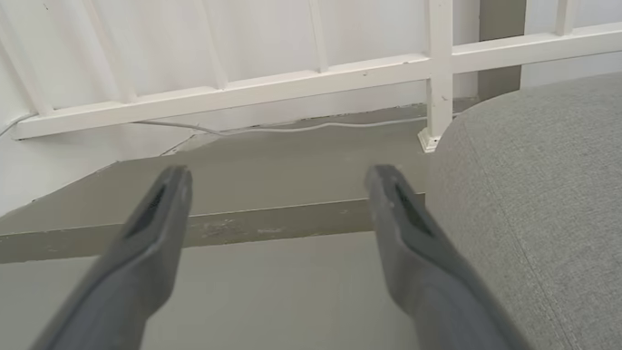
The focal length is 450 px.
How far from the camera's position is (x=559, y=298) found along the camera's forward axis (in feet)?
0.92

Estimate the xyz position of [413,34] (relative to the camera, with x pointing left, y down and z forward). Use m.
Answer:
(-0.221, -0.305, 0.969)

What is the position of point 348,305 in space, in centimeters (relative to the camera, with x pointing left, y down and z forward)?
(-5.4, 19.1, 68.1)

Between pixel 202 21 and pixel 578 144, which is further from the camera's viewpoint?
pixel 202 21

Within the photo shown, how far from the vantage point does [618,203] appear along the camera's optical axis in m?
0.30

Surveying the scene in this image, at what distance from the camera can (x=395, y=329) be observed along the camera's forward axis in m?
0.63

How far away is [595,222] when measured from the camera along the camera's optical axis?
0.30 meters

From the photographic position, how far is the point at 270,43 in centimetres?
99.0

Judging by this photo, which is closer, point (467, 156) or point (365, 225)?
point (467, 156)

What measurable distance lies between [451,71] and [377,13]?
0.849 feet

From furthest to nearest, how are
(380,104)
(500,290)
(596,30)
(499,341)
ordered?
(380,104) > (596,30) > (500,290) > (499,341)

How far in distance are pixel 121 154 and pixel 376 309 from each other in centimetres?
69.6

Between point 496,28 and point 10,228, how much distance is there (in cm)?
108.0

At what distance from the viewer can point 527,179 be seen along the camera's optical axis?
358 mm

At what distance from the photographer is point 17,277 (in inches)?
32.87

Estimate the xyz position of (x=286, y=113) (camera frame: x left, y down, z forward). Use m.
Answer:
(0.056, -0.144, 1.035)

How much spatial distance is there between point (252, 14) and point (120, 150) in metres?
0.45

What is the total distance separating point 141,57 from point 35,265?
500 millimetres

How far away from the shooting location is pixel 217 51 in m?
0.78

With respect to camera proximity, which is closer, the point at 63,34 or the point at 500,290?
the point at 500,290

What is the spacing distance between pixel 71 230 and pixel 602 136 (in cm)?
84.1

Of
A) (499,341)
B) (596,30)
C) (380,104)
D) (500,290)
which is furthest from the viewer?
(380,104)

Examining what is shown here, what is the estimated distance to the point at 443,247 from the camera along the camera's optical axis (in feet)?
0.28
